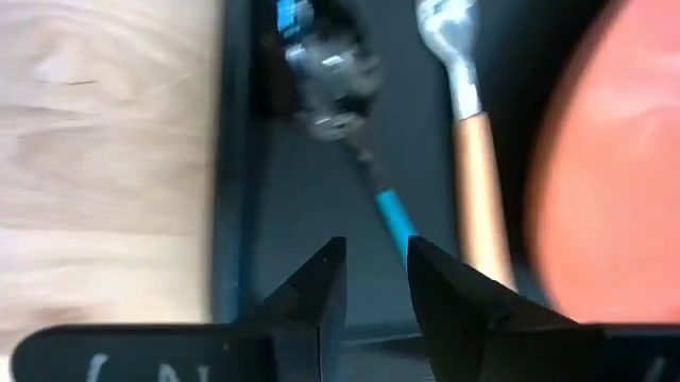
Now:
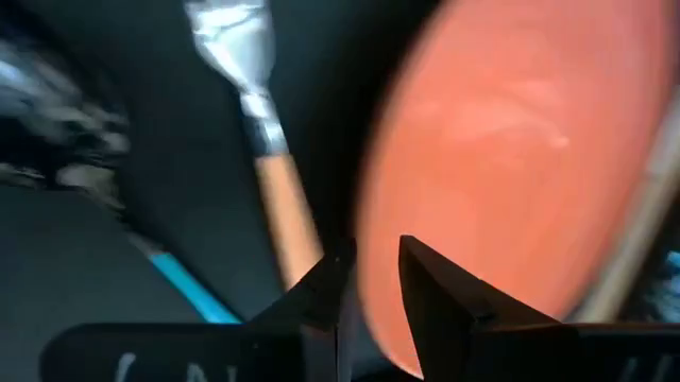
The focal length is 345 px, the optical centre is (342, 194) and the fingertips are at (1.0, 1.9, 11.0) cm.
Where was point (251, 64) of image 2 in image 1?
[461, 37]
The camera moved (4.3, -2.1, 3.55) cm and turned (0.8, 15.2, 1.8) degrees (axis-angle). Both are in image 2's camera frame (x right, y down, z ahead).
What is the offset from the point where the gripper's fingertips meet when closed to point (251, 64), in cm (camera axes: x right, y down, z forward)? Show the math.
Same point in image 1: (461, 37)
Lens distortion: small
Corrected for the turn = (461, 37) rotated by (-0.8, -15.2, -1.8) degrees = (360, 49)
Shift in x = 360 - 251 = 109 px
Pixels from centre = 360 - 342 = 18 px
Depth = (focal length * move right - pixels from centre * move ahead) / shift = (345 * 4.3 - 18 * 3.55) / 109 = (1483.5 - 63.9) / 109 = 1419.6 / 109 = 13.0 cm
Right of the camera = (x - centre x) * depth / focal length = (251 - 342) * 13.0 / 345 = -3.4 cm
Down from the camera = (y - centre y) * depth / focal length = (64 - 194) * 13.0 / 345 = -4.9 cm
From the fingertips = (right, down, depth) - fingertips = (-3.4, -4.9, 13.0) - (1.0, 1.9, 11.0) = (-4.4, -6.8, 2.0) cm
If I closed now, would that point be between the fingertips? no
